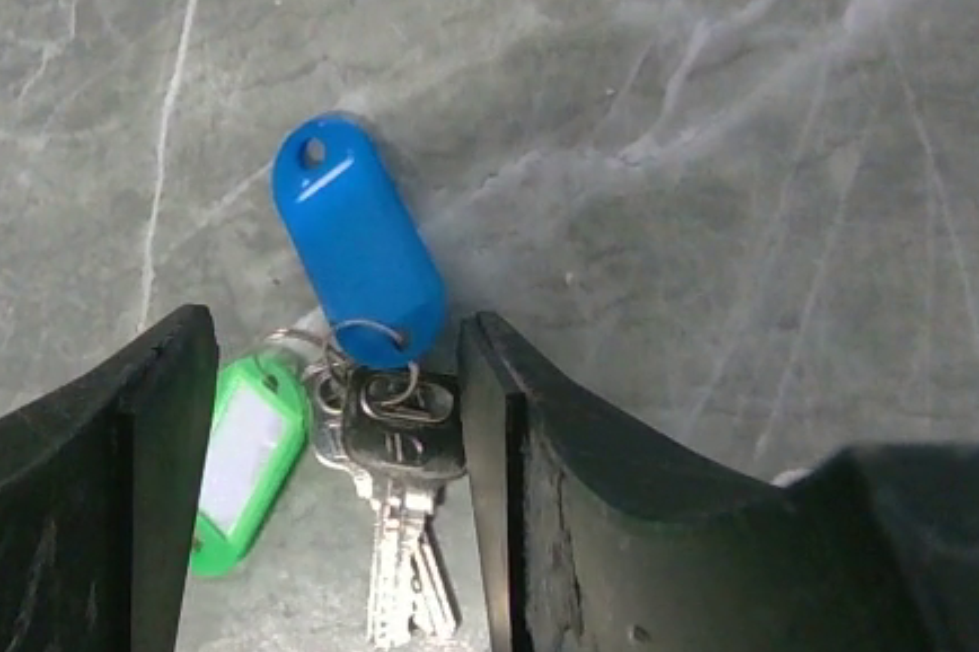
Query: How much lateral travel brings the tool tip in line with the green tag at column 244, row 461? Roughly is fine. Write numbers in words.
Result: Left twenty-one millimetres
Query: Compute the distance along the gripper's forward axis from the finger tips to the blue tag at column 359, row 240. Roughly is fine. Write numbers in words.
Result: Fourteen millimetres
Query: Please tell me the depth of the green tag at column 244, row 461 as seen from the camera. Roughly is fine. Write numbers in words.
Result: One hundred seventy-two millimetres
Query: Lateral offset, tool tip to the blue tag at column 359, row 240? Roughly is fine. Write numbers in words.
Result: Right one millimetre
